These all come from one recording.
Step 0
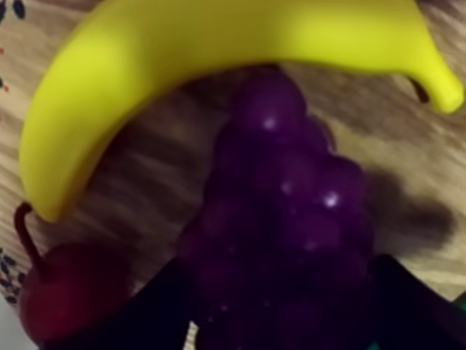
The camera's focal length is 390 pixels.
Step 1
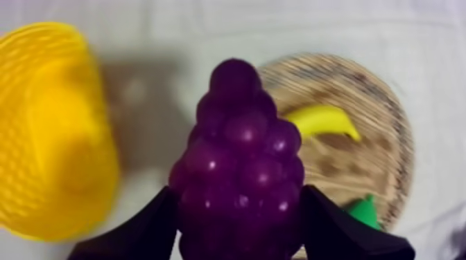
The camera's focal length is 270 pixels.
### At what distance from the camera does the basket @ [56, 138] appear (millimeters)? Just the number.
321

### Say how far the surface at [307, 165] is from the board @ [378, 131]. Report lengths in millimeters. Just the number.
121

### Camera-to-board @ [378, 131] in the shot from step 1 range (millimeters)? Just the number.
355

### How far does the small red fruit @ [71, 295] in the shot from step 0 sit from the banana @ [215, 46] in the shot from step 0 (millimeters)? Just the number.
101

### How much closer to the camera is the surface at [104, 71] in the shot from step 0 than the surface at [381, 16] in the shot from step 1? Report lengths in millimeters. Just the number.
254

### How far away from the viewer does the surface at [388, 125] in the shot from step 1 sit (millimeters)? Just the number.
352

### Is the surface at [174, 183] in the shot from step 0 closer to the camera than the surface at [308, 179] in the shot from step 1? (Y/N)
Y

